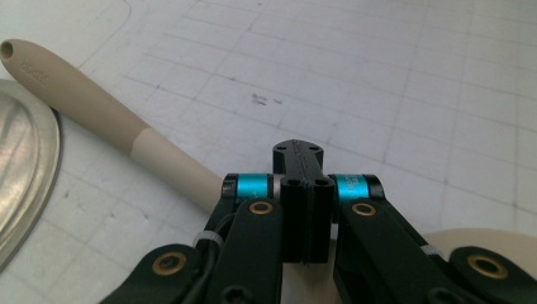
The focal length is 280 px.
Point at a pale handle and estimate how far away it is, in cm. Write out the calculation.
Pixel: (51, 79)
Opposite edges: (99, 136), (122, 105)
Size in the image = √((122 - 99)² + (136 - 105)²) = 39 px
Physical size ≈ 1.7 cm
Distance from the camera = focal length × physical size / size in the image = 280 × 1.7 / 39 = 12.2 cm
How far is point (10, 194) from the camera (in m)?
0.116
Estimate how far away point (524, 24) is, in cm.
15.2
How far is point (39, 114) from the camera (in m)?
0.140
